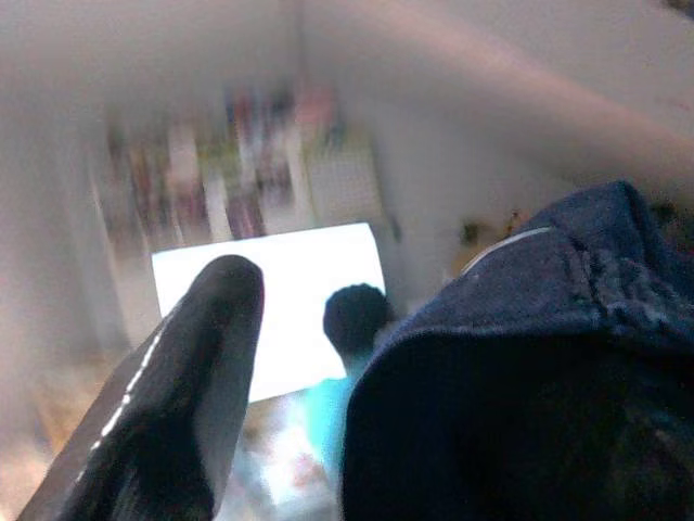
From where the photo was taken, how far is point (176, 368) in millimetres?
61

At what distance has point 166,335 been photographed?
65 millimetres

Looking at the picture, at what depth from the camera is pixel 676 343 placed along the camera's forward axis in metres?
0.066

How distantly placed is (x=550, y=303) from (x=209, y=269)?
0.062 metres

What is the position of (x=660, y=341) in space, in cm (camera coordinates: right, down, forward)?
(4.7, 1.2, 6.7)

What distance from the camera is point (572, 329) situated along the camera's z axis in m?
0.072

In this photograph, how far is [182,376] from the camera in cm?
6.2

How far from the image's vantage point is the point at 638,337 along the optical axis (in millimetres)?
69

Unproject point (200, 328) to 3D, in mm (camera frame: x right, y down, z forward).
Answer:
(-24, 11, 69)

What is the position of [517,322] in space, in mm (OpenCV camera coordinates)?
(29, 11, 76)

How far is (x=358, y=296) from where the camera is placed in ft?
3.156

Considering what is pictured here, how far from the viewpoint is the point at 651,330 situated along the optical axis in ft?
0.220

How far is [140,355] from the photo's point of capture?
6.4 cm

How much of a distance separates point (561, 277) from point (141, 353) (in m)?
0.073
